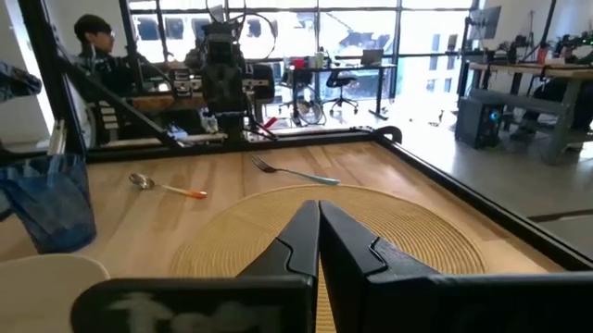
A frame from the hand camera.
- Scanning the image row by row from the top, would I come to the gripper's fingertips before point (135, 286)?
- Yes.
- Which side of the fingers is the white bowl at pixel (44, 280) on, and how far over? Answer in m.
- 0.248 meters to the left, more or less.
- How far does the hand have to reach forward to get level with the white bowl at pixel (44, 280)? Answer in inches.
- Close to 5.1 inches.
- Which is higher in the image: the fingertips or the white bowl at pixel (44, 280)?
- The fingertips are higher in the image.
